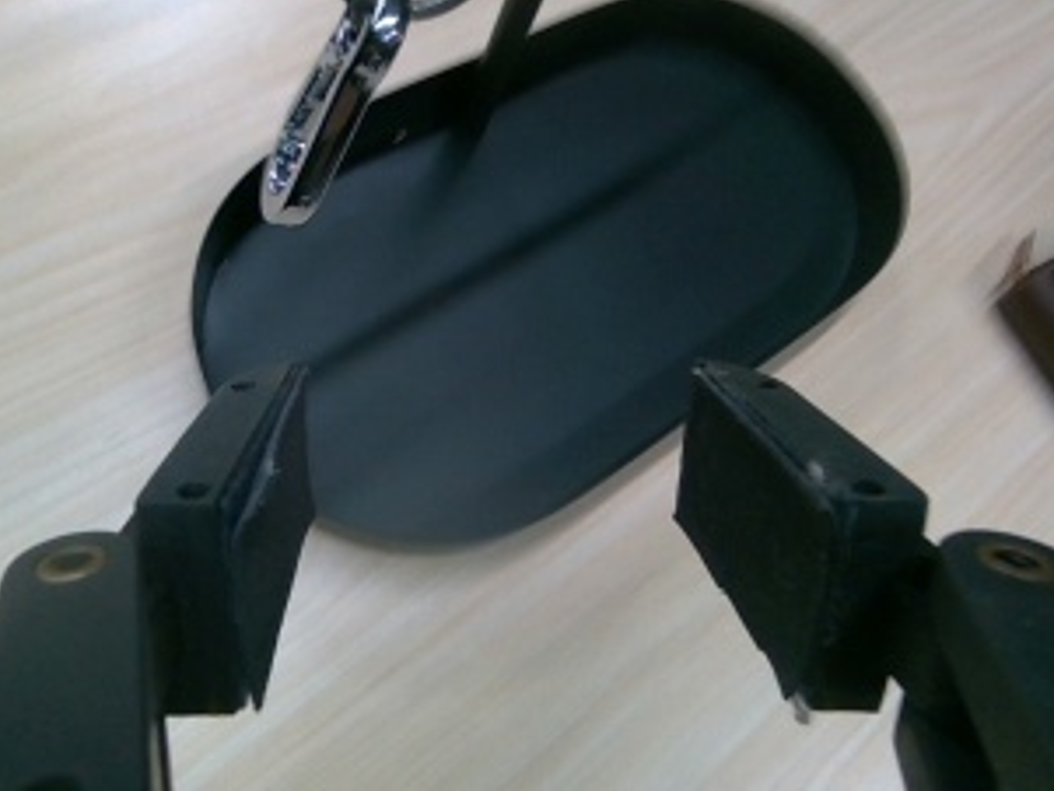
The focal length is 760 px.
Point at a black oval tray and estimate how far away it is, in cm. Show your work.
Pixel: (632, 236)
Opposite edges: (448, 72), (648, 442)
Size in pixels = √((648 - 448)² + (442 - 72)²) = 421 px
Real size ≈ 15.9 cm
Depth = focal length × real size / size in pixels = 760 × 15.9 / 421 = 28.7 cm
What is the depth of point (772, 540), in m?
0.08
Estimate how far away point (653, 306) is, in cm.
29.8
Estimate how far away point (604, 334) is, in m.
0.29
